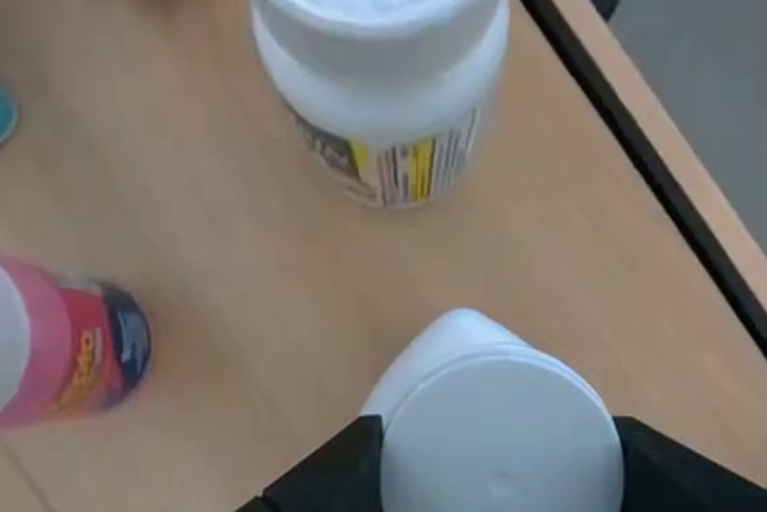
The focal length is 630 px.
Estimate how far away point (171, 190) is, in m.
0.183
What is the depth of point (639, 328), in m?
0.188
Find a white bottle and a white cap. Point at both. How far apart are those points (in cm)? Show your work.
White bottle: at (382, 52), depth ≈ 9.5 cm
White cap: at (501, 455), depth ≈ 9.5 cm
Difference across the image ≈ 6.4 cm
Depth difference = 9.5 - 9.5 = 0.0 cm
Distance = √(difference across the image² + depth difference²) = √(6.4² + 0.0²) = 6.4 cm
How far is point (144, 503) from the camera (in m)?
0.180
